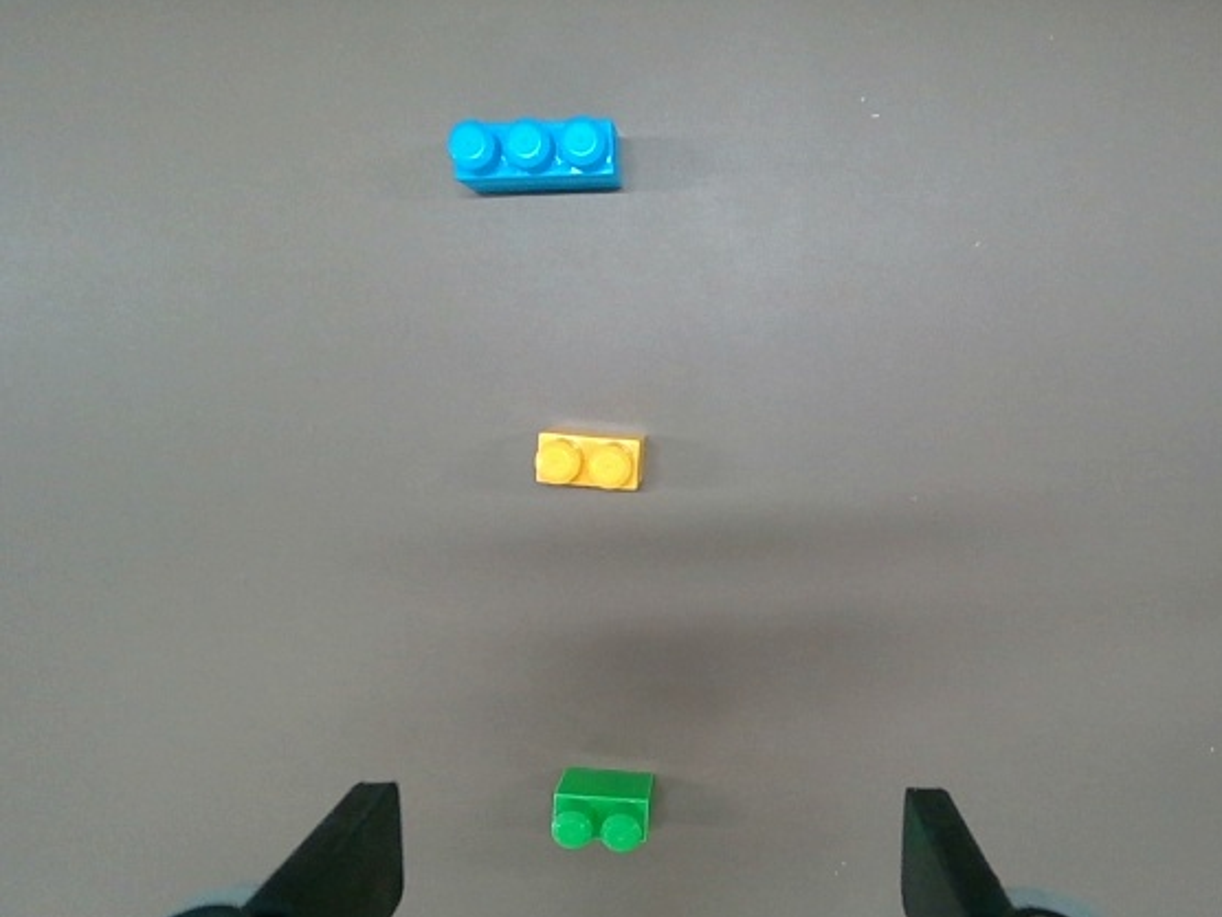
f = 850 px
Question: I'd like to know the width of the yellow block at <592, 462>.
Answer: In reality, the yellow block at <592, 462> is 0.03 metres wide.

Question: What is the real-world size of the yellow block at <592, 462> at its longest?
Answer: A ruler laid along the yellow block at <592, 462> would read about 0.07 metres.

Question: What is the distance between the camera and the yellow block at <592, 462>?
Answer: The estimated depth of the yellow block at <592, 462> from the camera is 0.52 metres.

